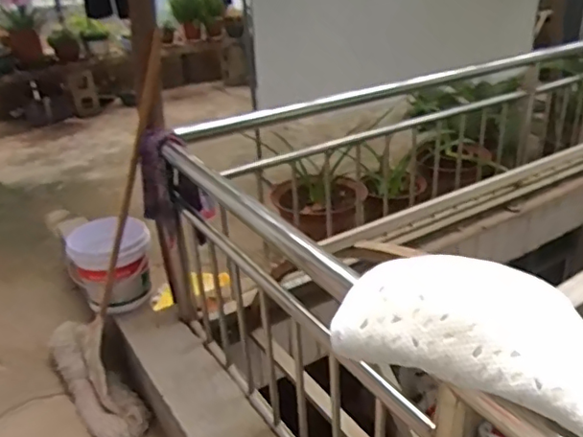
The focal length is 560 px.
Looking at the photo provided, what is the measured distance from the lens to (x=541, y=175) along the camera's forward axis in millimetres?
2496

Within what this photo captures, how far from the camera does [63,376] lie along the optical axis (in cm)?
190.5

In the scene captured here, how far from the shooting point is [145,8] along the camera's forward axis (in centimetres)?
147.9

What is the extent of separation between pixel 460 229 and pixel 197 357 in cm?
130.5

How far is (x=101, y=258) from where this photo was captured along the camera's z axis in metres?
1.84

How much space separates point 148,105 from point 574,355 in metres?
1.27

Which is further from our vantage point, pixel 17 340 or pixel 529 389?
pixel 17 340

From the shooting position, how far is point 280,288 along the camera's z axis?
6.386 feet

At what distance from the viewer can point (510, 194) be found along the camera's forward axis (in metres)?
2.47

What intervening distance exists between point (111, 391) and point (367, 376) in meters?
1.12

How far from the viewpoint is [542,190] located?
2568mm

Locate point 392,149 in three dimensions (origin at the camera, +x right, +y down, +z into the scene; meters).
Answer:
(0.455, -0.303, 2.443)

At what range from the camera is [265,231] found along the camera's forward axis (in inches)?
102.31

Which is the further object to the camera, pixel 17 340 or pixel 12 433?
pixel 17 340

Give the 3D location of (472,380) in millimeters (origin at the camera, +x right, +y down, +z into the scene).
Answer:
(226, 203, 669)

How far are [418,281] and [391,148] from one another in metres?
1.75

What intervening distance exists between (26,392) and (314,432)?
1.09m

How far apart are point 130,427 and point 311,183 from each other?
120.9 cm

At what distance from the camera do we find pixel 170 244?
168.2 cm

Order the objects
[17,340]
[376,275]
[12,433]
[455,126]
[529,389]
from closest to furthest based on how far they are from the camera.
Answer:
1. [529,389]
2. [376,275]
3. [12,433]
4. [17,340]
5. [455,126]

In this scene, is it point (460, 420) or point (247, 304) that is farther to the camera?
point (247, 304)

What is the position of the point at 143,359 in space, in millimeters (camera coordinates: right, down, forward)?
(-457, 445, 1795)

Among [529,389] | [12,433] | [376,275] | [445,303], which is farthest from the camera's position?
[12,433]
